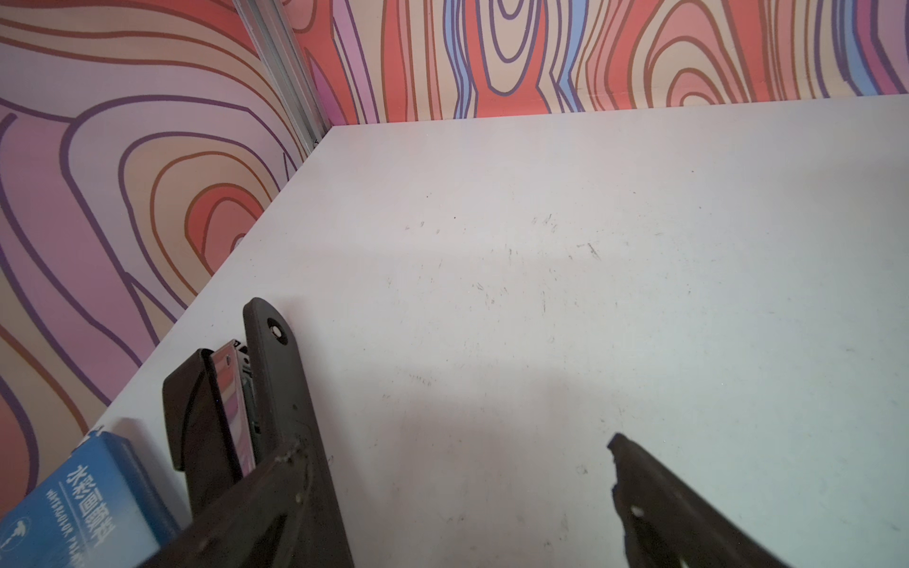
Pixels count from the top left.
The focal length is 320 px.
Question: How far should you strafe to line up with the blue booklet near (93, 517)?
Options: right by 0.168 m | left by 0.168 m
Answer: left by 0.168 m

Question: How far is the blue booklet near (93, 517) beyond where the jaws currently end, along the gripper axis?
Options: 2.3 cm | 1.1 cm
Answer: 2.3 cm

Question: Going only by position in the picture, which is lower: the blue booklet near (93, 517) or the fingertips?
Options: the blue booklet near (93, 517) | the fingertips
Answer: the blue booklet near (93, 517)

